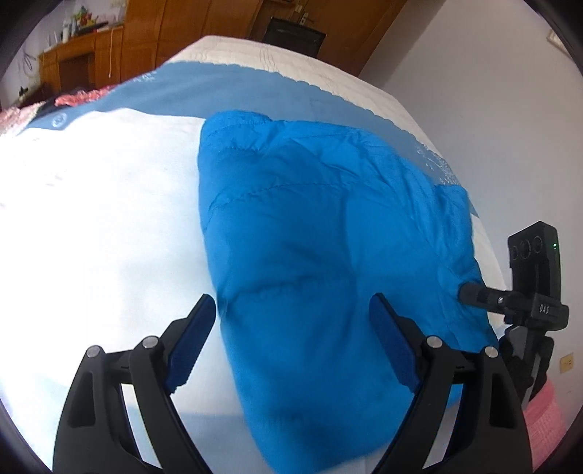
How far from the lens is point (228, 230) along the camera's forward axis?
0.416ft

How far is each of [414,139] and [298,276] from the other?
0.689 meters

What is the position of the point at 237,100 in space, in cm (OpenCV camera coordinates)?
(-9.1, -22.6, 30.5)

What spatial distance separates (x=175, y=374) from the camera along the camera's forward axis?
6.0 cm

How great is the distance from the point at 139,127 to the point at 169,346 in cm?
27.0

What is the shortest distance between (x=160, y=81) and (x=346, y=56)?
8.365 ft

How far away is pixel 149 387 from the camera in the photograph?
0.144 feet

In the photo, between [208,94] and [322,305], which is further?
[208,94]

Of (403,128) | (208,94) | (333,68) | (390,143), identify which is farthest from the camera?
(333,68)

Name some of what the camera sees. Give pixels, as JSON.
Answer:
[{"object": "white wall", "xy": [473, 73]}, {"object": "bright blue padded jacket", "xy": [328, 237]}, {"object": "bed", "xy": [91, 218]}, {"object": "blue band", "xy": [218, 87]}]

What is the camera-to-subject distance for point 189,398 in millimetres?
116

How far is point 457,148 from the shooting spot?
3.405ft

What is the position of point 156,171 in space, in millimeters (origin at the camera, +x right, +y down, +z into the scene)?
(-143, -72, 195)

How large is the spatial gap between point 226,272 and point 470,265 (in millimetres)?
187

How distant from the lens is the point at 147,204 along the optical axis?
17.6cm

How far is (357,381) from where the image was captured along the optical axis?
10.6cm

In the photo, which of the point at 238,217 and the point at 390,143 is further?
the point at 390,143

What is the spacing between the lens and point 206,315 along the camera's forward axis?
9.7 centimetres
